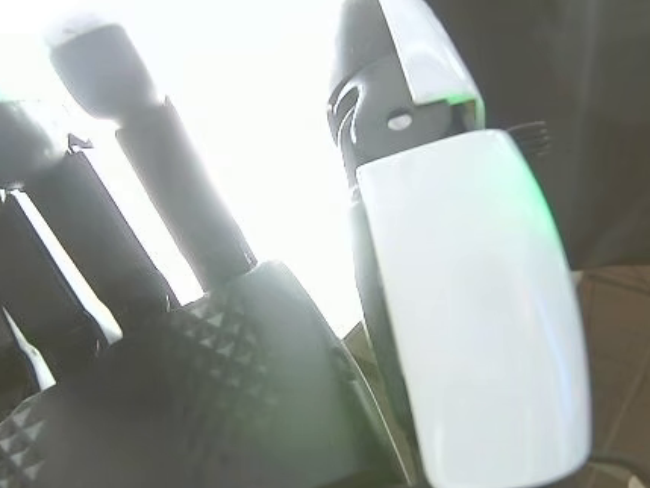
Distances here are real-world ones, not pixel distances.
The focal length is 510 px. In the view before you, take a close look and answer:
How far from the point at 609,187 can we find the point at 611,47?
0.801 feet

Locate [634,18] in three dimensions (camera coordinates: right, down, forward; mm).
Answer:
(428, -311, 735)

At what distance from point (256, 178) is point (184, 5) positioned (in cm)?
18.7

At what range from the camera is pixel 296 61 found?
1.828 feet

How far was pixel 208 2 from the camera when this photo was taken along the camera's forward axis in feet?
1.52

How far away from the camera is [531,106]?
2.705ft

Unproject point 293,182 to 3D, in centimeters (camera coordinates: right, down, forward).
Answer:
(-3.9, -7.1, 60.6)

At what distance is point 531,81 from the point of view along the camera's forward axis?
31.58 inches

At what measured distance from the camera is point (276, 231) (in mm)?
609

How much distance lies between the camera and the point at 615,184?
35.13 inches

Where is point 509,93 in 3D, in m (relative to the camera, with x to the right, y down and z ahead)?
(0.287, -0.233, 0.816)

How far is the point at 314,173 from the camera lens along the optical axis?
2.047 feet

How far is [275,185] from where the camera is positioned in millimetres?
588

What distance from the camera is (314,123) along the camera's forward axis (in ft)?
1.97
